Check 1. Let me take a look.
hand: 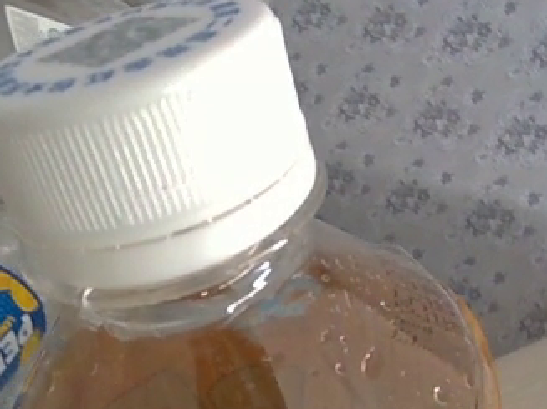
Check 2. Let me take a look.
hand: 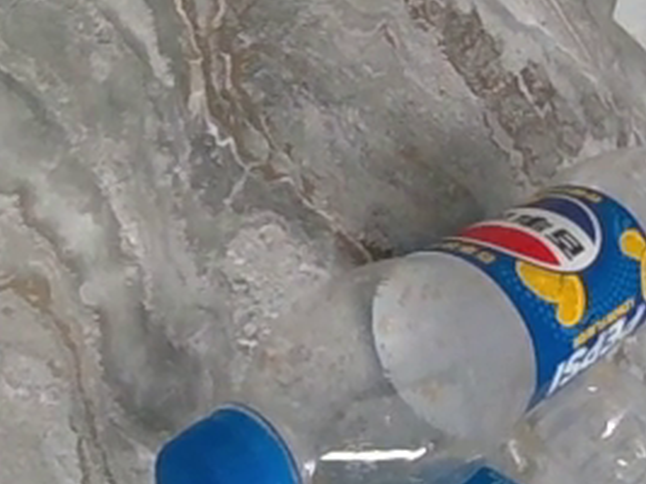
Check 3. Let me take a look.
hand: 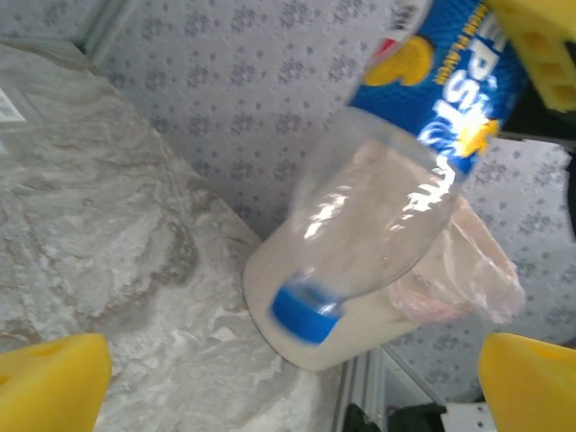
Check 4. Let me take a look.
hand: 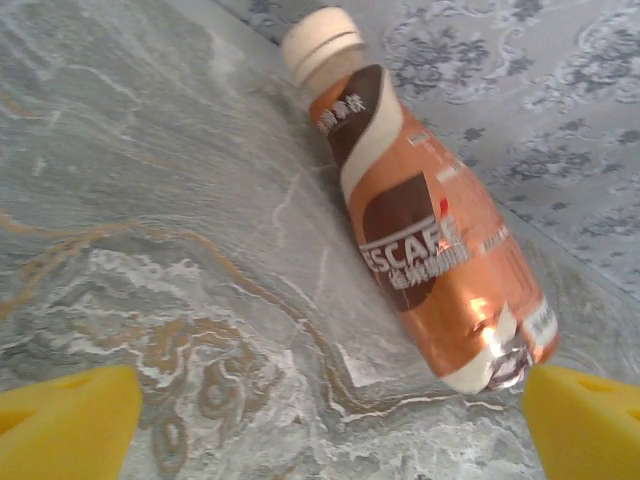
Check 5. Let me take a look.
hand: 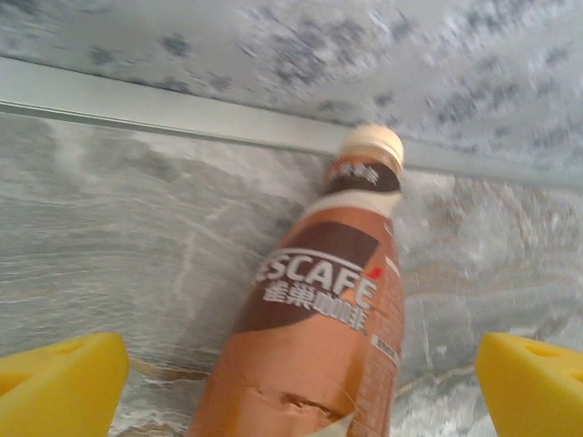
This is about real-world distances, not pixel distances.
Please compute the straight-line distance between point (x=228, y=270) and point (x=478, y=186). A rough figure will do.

20 centimeters

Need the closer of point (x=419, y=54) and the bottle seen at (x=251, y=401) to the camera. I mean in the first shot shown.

the bottle seen at (x=251, y=401)

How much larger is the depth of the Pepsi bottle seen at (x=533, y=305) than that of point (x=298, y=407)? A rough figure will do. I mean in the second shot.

4 centimeters

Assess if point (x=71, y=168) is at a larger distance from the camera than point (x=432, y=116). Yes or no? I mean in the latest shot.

no

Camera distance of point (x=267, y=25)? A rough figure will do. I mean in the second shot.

27 centimeters

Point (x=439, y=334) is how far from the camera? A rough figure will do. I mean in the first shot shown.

7 centimeters

